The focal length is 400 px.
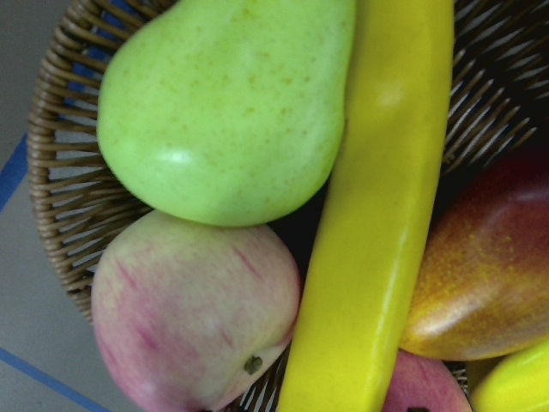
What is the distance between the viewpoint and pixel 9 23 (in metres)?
0.164

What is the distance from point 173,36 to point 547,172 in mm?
127

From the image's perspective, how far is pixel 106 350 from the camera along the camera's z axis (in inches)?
5.06

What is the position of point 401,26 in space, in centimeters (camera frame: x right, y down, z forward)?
(3.5, -4.9, 10.8)

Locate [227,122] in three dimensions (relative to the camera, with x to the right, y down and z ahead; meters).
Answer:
(-0.013, -0.022, 0.107)

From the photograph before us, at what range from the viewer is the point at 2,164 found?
0.634 feet

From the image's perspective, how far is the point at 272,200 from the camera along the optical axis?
0.404 feet

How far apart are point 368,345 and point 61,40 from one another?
14.4 centimetres

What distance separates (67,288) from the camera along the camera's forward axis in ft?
0.561

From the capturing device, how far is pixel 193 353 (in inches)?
4.85

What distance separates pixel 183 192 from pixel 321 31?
5.9cm

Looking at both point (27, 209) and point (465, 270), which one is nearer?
point (465, 270)

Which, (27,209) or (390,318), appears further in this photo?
(27,209)

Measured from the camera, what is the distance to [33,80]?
0.174 metres

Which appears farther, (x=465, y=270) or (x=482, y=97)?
(x=482, y=97)

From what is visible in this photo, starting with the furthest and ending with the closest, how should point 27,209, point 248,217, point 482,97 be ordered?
point 27,209, point 482,97, point 248,217

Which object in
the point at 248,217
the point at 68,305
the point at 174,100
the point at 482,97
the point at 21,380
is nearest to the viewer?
the point at 174,100

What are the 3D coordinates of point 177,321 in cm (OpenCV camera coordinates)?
(-3.0, 3.6, 12.2)

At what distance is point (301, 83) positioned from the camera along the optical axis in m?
0.110

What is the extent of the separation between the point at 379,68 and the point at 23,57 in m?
0.151

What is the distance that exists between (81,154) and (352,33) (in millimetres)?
124

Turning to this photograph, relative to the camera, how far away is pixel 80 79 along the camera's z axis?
5.51 inches
